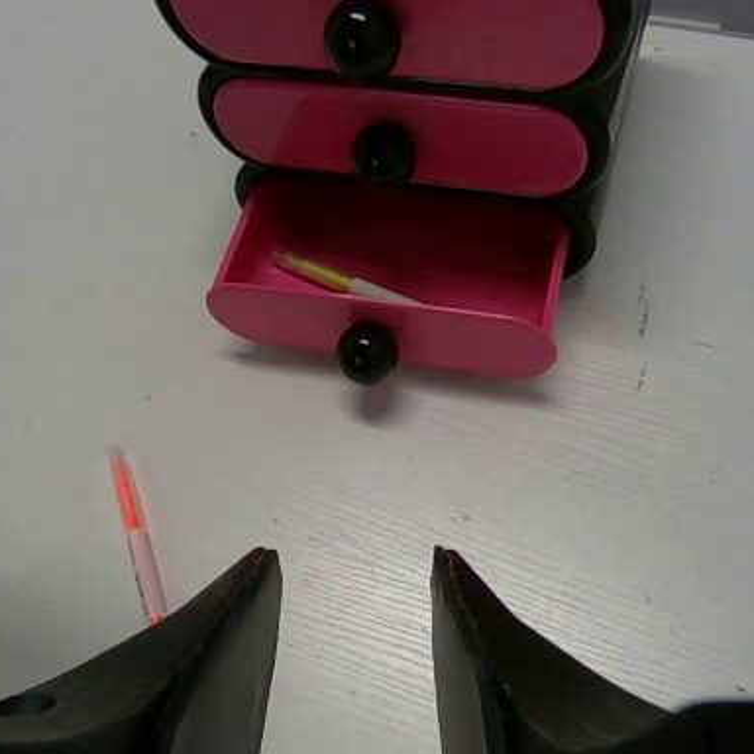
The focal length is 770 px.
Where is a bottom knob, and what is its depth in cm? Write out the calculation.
Location: (368, 344)
Endpoints: (368, 323), (368, 383)
Size in the image = 383 - 323 = 60 px
Real size ≈ 2.9 cm
Distance from the camera = focal length × real size / size in the image = 770 × 2.9 / 60 = 37.2 cm
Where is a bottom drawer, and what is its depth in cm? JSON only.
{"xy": [480, 264], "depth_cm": 41.7}
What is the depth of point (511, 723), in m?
0.069
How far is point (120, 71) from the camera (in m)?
0.547
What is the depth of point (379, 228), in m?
0.434
